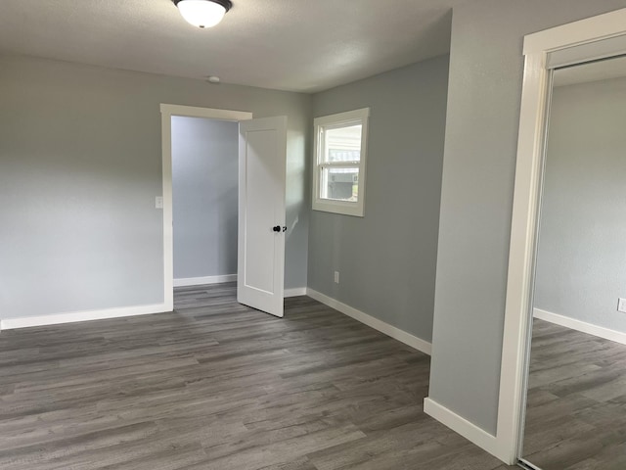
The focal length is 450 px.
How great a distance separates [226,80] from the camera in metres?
4.62

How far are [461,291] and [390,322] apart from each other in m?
1.71

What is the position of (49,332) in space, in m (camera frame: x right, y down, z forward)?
(-2.36, 0.87, 3.99)

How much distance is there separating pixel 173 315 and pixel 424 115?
122 inches

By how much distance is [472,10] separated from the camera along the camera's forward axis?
237 centimetres

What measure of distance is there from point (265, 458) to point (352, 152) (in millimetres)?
3164

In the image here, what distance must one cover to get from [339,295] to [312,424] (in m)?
2.35

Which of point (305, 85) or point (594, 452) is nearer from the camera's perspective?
point (594, 452)

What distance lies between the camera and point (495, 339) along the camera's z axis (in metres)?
2.32

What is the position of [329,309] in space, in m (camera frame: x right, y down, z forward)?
(0.18, 0.83, 4.95)

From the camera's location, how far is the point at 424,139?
367cm

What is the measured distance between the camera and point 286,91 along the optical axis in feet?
16.8

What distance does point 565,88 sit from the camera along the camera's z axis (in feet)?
6.72

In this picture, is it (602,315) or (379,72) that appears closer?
(602,315)

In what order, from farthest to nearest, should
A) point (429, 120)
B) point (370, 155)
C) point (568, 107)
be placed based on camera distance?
point (370, 155)
point (429, 120)
point (568, 107)

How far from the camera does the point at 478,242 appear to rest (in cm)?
239

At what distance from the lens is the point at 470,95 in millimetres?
2395

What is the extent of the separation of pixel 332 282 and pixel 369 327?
0.84 meters

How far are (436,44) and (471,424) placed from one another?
8.22 feet

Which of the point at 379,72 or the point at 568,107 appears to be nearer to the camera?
the point at 568,107

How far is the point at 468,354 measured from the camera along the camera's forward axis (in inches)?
97.8

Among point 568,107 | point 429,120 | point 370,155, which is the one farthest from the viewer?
point 370,155

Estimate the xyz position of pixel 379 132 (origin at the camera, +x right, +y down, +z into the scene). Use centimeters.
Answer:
(62, -96, 420)
